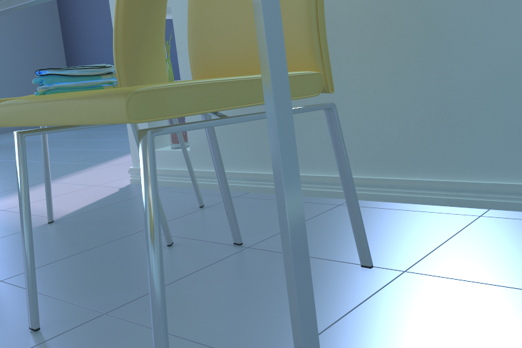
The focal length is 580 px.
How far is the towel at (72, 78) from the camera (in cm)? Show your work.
Edge pixels: (32, 81), (115, 75)
True size ≈ 21.2 cm
Size in pixels = √((115 − 32)² + (81 − 75)²) = 83 px
Distance from the camera = focal length × true size ÷ size in pixels = 580 × 21.2 ÷ 83 = 148.1 cm
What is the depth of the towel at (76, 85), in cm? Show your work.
Edge pixels: (36, 89), (116, 81)
True size ≈ 20.5 cm
Size in pixels = √((116 − 36)² + (89 − 81)²) = 80 px
Distance from the camera = focal length × true size ÷ size in pixels = 580 × 20.5 ÷ 80 = 148.6 cm
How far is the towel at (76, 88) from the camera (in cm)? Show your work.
Edge pixels: (36, 90), (116, 82)
True size ≈ 20.8 cm
Size in pixels = √((116 − 36)² + (90 − 82)²) = 80 px
Distance from the camera = focal length × true size ÷ size in pixels = 580 × 20.8 ÷ 80 = 150.8 cm
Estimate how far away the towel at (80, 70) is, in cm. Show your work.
Edge pixels: (35, 73), (114, 68)
True size ≈ 20.2 cm
Size in pixels = √((114 − 35)² + (73 − 68)²) = 79 px
Distance from the camera = focal length × true size ÷ size in pixels = 580 × 20.2 ÷ 79 = 148.3 cm
